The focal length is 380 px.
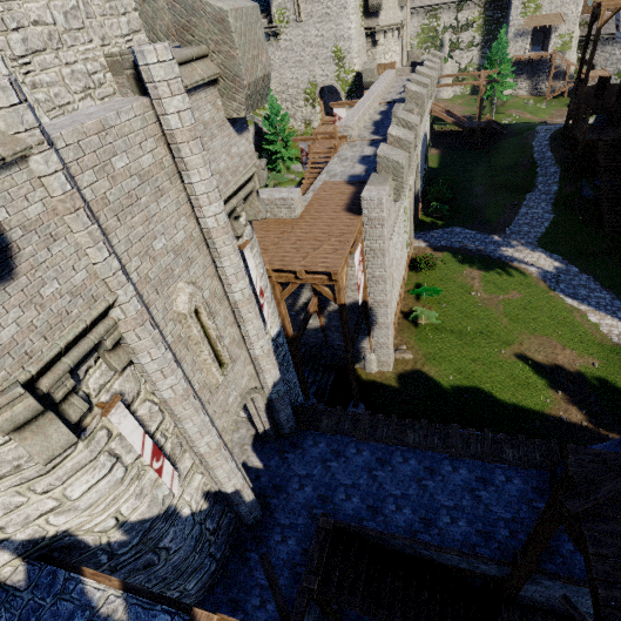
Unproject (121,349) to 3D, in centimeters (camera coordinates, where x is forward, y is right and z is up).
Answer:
(644, -312, -64)

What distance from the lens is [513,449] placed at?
446 inches

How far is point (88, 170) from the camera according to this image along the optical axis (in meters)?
5.75

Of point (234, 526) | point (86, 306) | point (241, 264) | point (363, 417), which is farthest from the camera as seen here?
point (363, 417)

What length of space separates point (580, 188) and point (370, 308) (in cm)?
2669

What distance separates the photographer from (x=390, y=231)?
17288 mm

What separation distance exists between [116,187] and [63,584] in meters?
6.28

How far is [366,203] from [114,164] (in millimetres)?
11103

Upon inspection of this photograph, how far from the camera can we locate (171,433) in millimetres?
8001

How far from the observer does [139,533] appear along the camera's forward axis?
24.7 ft

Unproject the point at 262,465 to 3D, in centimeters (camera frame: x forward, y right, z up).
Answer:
(1247, -155, -510)

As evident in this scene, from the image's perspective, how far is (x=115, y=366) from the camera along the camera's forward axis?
632 cm

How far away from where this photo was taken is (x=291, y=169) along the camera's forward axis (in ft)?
137

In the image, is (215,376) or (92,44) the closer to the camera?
(215,376)

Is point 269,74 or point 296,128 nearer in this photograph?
point 269,74

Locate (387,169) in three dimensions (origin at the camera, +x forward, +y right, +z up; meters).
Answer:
(16.65, 3.50, 6.31)

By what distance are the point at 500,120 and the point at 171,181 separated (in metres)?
60.0

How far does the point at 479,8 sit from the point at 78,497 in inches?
3153

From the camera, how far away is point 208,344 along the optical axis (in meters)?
8.63

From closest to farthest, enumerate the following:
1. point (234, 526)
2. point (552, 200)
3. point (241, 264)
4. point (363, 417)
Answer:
point (241, 264) < point (234, 526) < point (363, 417) < point (552, 200)

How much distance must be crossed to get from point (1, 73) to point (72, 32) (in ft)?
8.36

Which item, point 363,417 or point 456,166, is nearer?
point 363,417

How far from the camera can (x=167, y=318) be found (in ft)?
24.7
